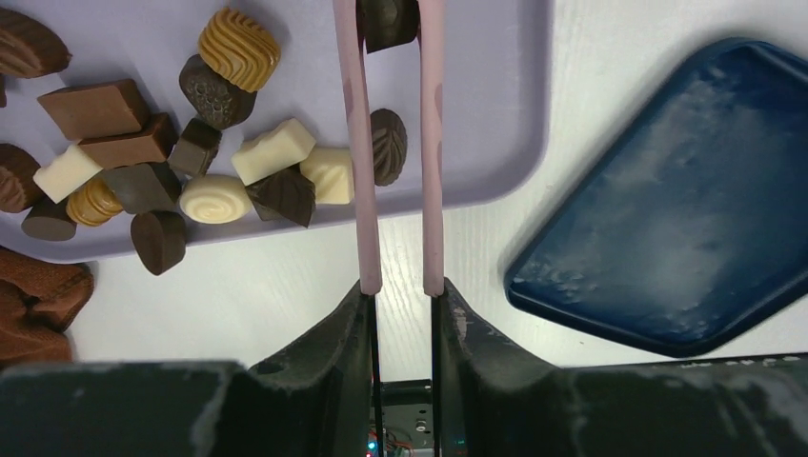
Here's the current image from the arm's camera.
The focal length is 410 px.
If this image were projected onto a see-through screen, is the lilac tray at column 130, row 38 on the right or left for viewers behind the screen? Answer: Right.
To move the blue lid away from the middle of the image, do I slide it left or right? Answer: Right.
